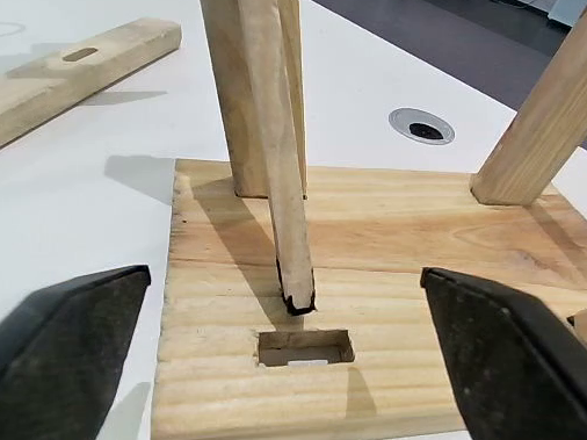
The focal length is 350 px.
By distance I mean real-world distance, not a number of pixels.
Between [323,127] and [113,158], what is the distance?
0.156 meters

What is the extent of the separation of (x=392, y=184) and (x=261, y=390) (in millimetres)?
133

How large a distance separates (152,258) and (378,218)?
4.40 inches

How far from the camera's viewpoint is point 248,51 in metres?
0.104

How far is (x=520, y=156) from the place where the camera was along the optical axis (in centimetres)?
19.4

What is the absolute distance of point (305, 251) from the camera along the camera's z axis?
119 mm

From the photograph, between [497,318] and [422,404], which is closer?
[497,318]

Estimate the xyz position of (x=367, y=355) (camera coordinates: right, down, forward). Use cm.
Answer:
(2.7, 4.9, 12.4)

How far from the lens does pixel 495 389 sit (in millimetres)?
65

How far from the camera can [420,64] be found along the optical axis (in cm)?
43.0

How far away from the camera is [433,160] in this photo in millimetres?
282

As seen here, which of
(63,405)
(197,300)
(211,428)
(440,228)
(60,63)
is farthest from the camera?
(60,63)

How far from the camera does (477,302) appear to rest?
7.3 centimetres

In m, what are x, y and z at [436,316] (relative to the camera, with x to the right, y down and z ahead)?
(0.038, 0.025, 0.091)

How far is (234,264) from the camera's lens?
147mm

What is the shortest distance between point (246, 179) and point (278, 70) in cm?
8.0

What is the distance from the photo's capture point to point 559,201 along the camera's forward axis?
0.713 ft

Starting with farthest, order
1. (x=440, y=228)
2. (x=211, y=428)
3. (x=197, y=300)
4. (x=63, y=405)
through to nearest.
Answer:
(x=440, y=228) → (x=197, y=300) → (x=211, y=428) → (x=63, y=405)

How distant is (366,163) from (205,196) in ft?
0.435

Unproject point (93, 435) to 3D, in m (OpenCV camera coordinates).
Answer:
(-0.041, 0.044, 0.068)

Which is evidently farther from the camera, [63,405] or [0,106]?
[0,106]

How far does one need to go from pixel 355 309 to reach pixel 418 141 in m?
0.208

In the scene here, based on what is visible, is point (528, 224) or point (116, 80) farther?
point (116, 80)
